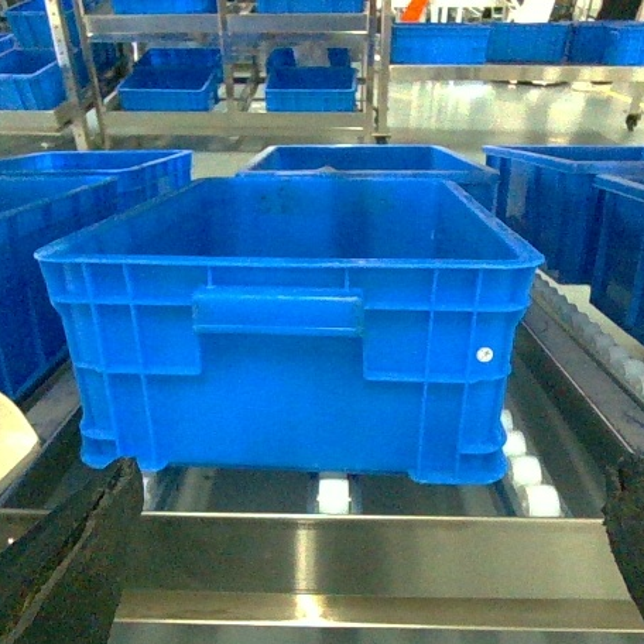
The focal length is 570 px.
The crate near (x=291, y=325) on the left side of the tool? yep
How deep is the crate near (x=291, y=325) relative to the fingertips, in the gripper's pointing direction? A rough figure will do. around 0.22 meters
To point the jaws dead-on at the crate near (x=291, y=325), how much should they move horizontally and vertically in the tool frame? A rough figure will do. 0.03 meters left; 0.09 meters down
